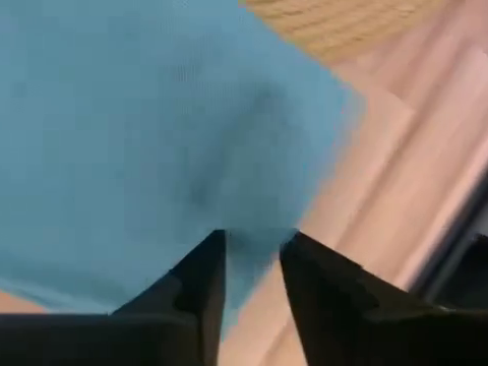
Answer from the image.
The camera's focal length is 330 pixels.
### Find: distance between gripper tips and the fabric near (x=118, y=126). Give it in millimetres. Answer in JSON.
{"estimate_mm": 60}

